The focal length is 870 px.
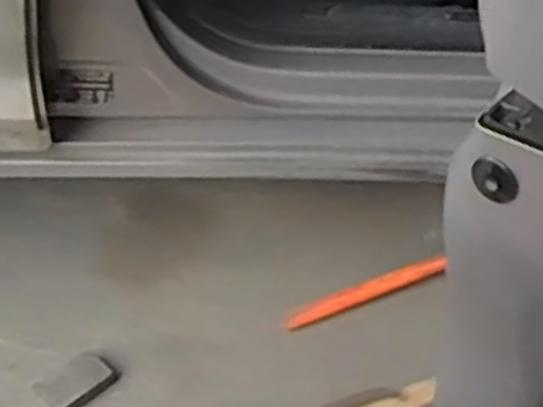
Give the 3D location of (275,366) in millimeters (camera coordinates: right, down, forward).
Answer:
(6, 224, 1181)

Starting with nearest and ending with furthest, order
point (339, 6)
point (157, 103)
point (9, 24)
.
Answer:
point (9, 24) < point (157, 103) < point (339, 6)

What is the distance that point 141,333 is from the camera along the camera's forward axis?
4.036ft

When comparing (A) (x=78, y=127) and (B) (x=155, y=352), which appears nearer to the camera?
(A) (x=78, y=127)

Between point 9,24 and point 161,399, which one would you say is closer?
point 9,24

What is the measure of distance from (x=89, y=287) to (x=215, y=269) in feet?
0.610

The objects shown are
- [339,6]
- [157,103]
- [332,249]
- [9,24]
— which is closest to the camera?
[9,24]

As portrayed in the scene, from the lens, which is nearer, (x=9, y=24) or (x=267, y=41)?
(x=9, y=24)

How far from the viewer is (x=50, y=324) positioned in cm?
123.4

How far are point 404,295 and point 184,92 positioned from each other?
1.404 feet

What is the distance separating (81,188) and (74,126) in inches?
12.88

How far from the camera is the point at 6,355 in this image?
1188 mm

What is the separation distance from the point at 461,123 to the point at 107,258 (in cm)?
56.2

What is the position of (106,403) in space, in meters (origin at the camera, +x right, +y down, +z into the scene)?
(-0.216, 0.262, 1.136)

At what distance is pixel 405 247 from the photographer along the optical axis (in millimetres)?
1263

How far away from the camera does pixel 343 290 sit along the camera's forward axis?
4.157ft

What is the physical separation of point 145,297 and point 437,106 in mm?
500

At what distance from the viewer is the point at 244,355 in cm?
119.7

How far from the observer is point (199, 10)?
1040 mm

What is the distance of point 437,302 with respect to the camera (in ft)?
3.900

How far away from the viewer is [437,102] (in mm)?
1136

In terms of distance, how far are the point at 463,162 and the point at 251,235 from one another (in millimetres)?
354

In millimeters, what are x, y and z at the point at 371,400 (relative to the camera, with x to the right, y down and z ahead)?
(132, 261, 1132)
